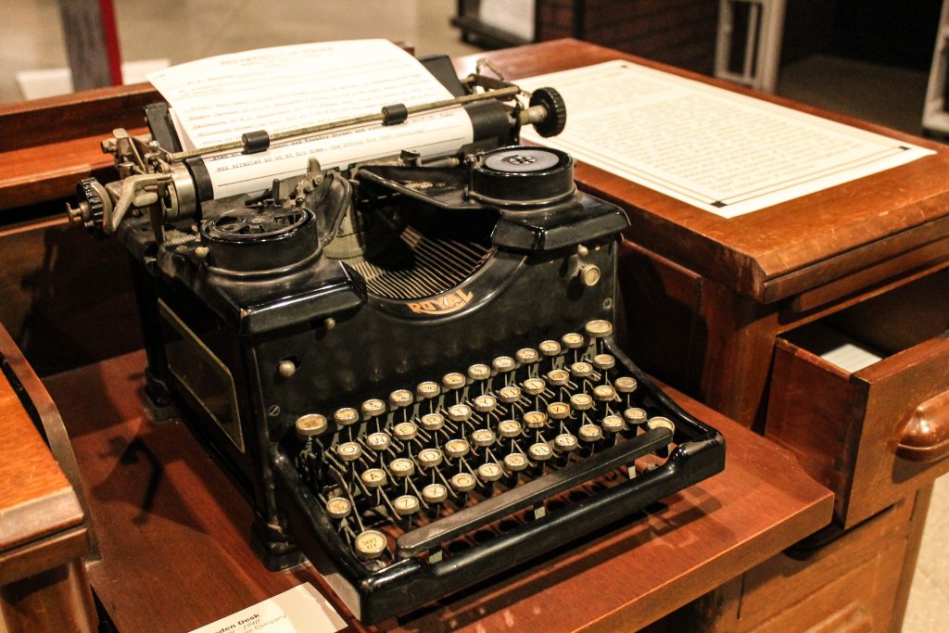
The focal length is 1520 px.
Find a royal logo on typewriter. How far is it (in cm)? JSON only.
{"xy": [442, 303], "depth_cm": 95.2}
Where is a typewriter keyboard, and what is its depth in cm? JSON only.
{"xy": [480, 448], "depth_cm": 93.7}
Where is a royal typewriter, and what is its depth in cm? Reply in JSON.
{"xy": [400, 351], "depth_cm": 93.7}
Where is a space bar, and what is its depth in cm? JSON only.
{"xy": [528, 492], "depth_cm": 88.7}
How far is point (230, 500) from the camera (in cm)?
99.5
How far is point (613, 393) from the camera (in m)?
0.964
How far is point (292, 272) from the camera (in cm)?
89.2
